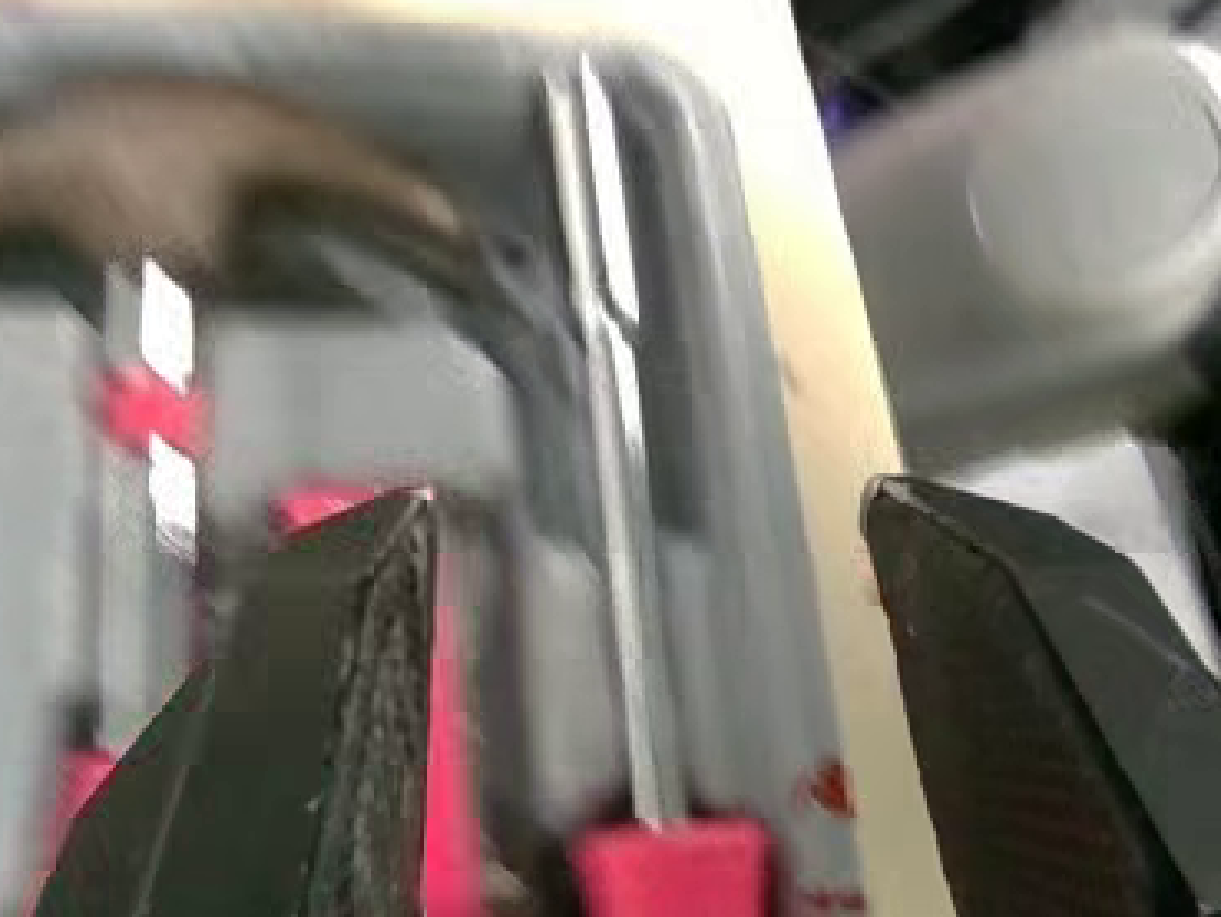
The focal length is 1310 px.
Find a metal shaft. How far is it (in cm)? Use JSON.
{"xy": [580, 114], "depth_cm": 17.2}
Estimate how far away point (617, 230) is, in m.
0.17
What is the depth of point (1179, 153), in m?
0.28
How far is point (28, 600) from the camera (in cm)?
13.8
